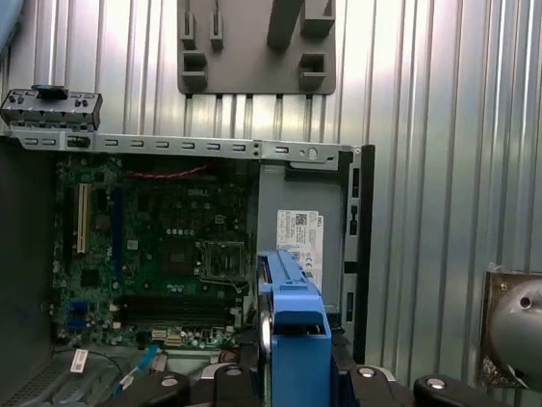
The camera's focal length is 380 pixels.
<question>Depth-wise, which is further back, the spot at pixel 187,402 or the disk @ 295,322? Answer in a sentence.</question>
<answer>That would be the disk @ 295,322.</answer>
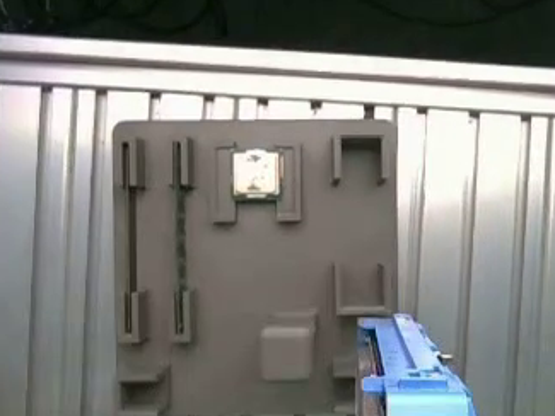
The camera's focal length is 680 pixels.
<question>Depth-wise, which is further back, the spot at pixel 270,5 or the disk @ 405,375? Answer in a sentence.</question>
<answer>That would be the spot at pixel 270,5.</answer>
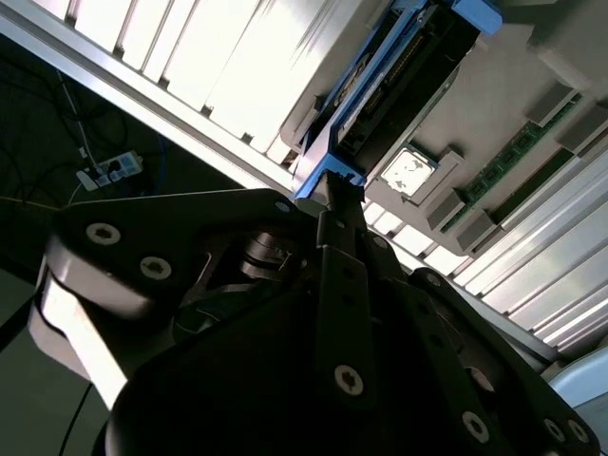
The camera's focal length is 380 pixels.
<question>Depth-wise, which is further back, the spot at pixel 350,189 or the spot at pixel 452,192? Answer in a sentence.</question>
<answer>That would be the spot at pixel 452,192.</answer>
